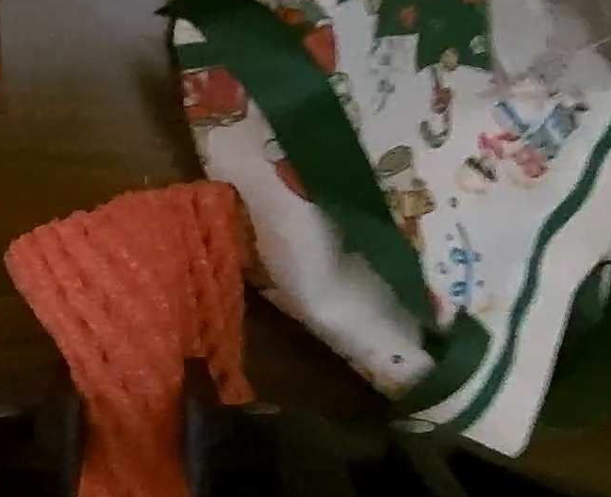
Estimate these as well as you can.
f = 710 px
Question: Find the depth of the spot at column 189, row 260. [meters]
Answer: 0.138 m

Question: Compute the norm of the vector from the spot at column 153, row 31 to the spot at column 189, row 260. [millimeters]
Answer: 63 mm

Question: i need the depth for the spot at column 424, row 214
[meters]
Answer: 0.177 m

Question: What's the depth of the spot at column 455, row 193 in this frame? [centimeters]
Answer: 18.4 cm

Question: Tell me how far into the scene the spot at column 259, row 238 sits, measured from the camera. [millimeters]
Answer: 162 mm

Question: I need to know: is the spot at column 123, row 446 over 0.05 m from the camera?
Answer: yes

